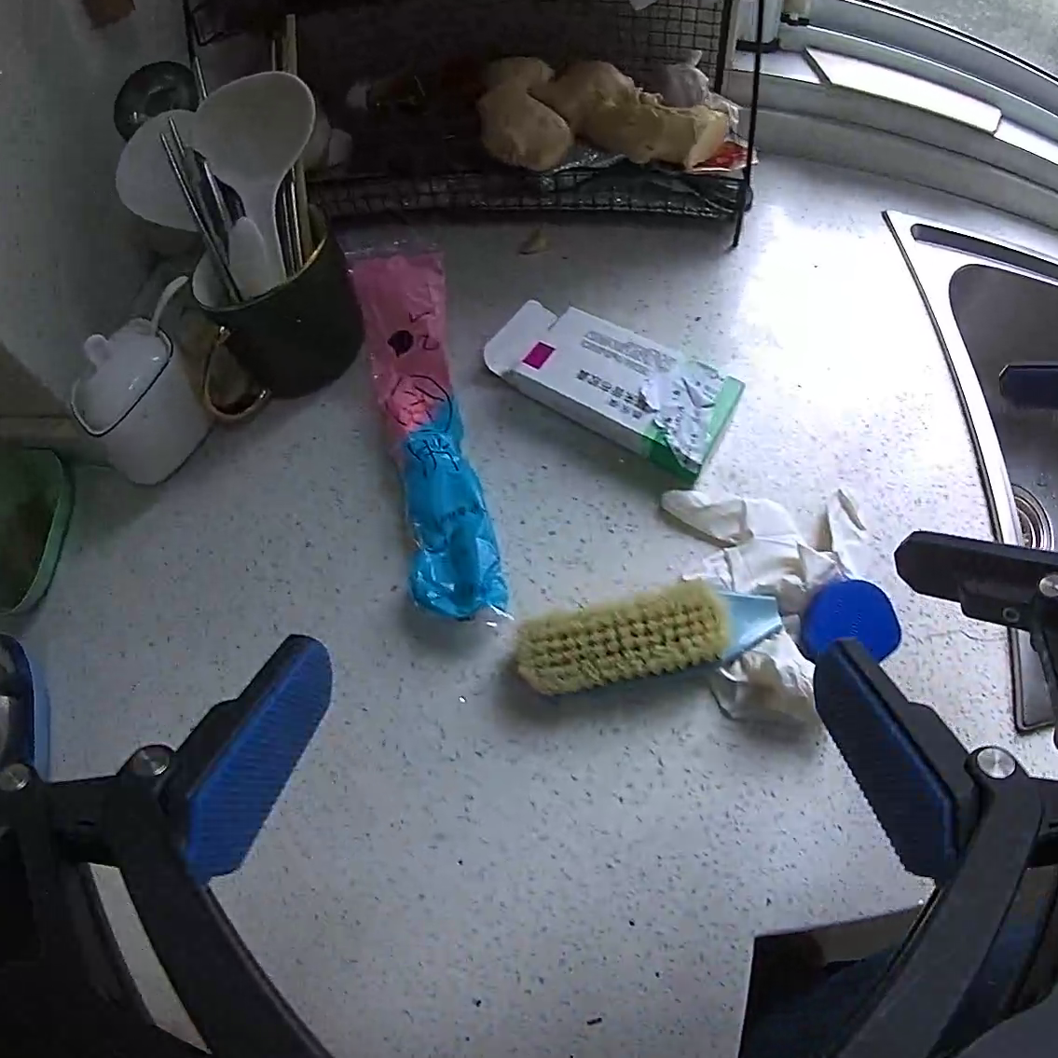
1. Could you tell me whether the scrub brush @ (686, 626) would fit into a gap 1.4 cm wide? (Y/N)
N
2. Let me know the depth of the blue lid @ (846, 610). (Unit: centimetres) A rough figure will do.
Approx. 23 cm
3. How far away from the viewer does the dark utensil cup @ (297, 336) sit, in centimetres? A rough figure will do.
Approx. 29 cm
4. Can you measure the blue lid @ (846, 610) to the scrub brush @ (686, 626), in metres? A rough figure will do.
Approx. 0.08 m
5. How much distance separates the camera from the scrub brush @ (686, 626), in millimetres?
Approx. 230 mm
